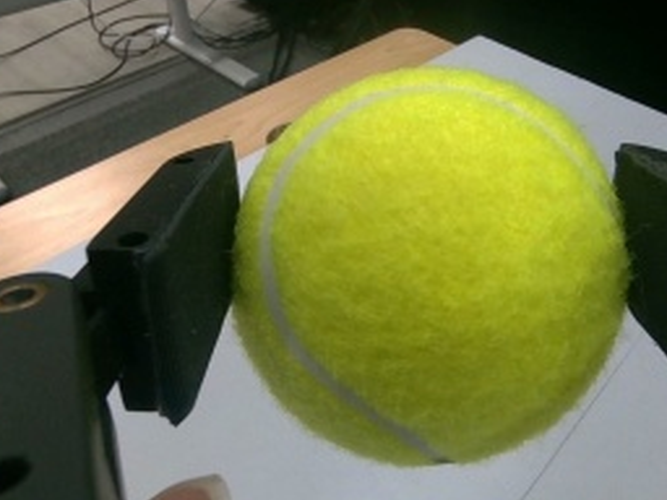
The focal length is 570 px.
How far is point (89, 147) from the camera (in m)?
1.55
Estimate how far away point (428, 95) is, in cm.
9.5
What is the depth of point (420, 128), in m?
0.09
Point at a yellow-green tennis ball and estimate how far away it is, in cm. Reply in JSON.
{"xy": [431, 264], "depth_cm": 8.3}
